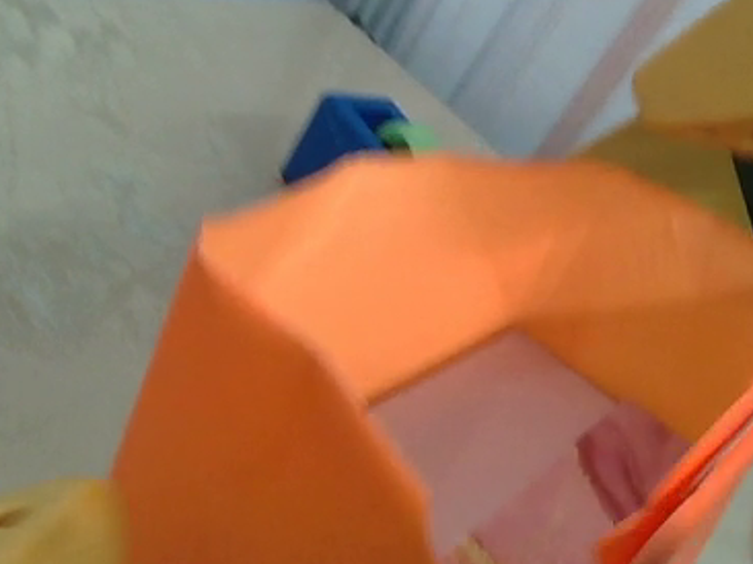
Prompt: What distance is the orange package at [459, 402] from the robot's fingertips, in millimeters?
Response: 107 mm

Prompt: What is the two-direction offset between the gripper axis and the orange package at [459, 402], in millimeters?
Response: 7 mm right and 59 mm down

